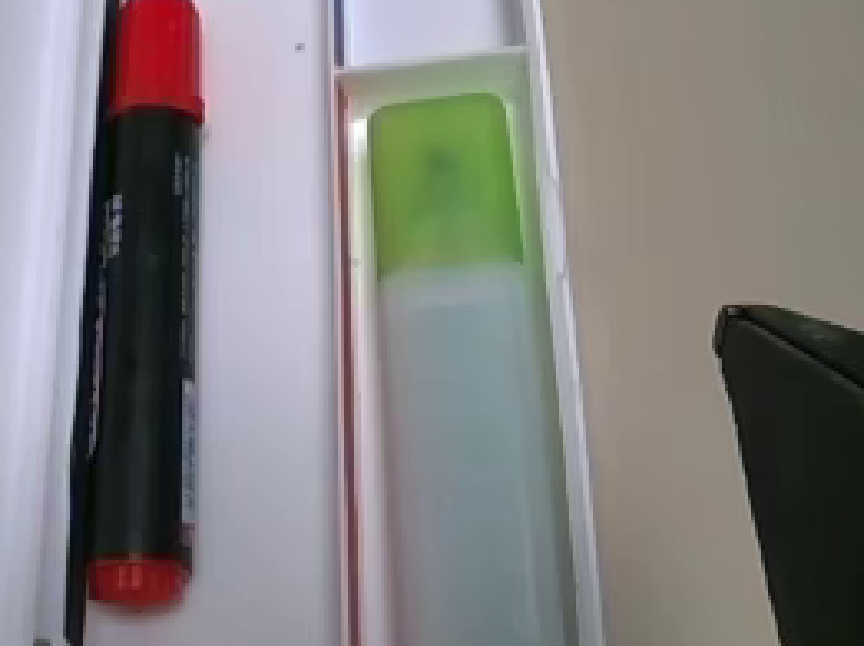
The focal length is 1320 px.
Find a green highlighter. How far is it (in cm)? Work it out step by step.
Location: (465, 342)
Edges: (385, 428), (551, 417)
Size in pixels = √((551 − 385)² + (428 − 417)²) = 166 px
Physical size ≈ 2.8 cm
Distance = focal length × physical size ÷ size in pixels = 1320 × 2.8 ÷ 166 = 22.3 cm
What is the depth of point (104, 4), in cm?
27.1
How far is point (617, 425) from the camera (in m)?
0.222
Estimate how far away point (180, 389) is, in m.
0.228
